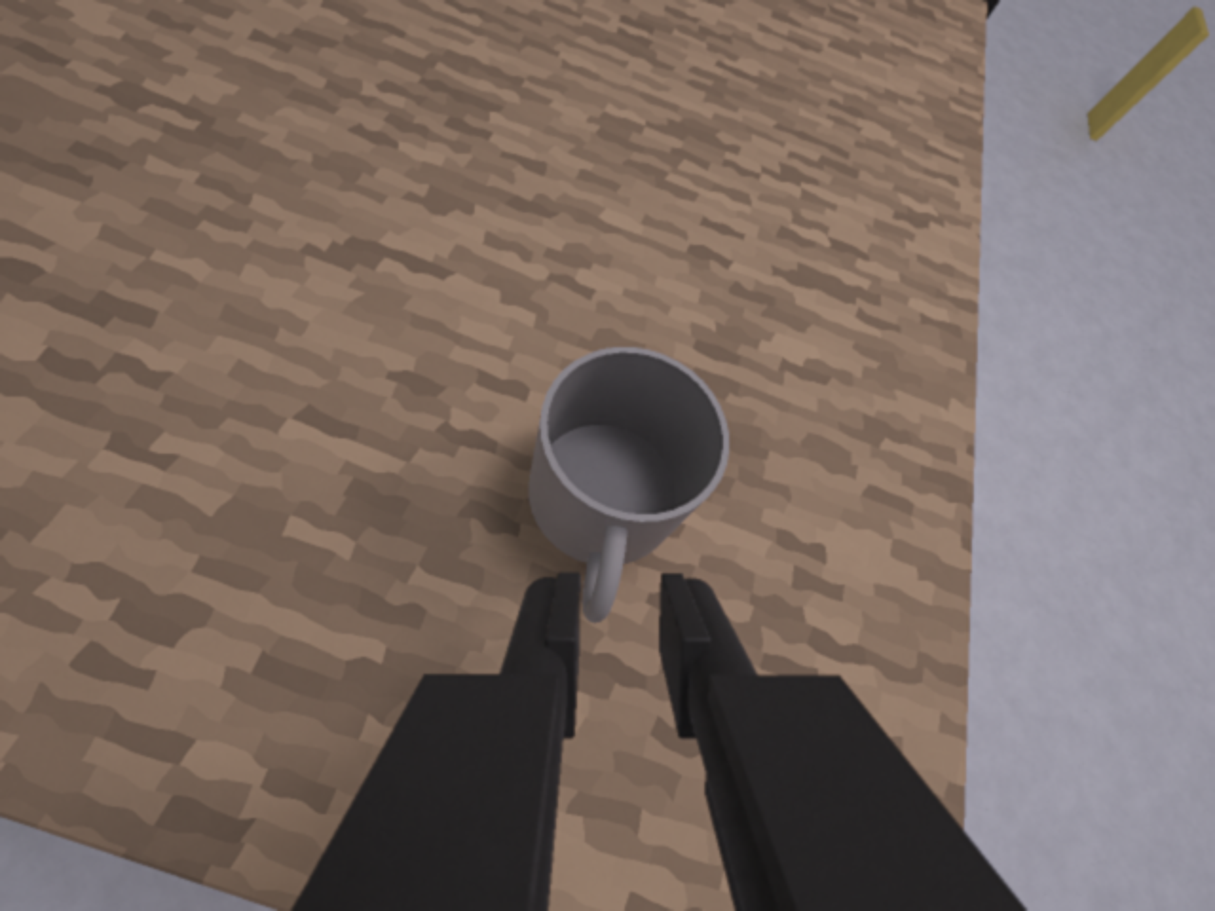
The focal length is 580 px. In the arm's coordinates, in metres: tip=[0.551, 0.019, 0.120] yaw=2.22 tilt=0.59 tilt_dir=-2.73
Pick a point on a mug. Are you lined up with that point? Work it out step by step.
Mug: pixel (623, 460)
Going straight down, the gripper lands at: (561, 658)
Error right in the image ≈ 0.031 m
Error up in the image ≈ 0.108 m
Image right, in the arm's axes = (cos(yaw), sin(yaw)) = (cos(2.22), sin(2.22)) = (-0.605, 0.797)
Image up, in the arm's axes = (-sin(yaw), cos(yaw)) = (-0.797, -0.605)
Move = error right * image right + error up * image up = 0.031 * (-0.605, 0.797) + 0.108 * (-0.797, -0.605) = (-0.105, -0.041) m
Target = tip + move = (0.551, 0.019) + (-0.105, -0.041) = (0.446, -0.022) m
Length of the move = sqrt((-0.105)^2 + (-0.041)^2) = 0.113 m
Lined up (within 0.02 m)? 0.113 >= 0.02, so no
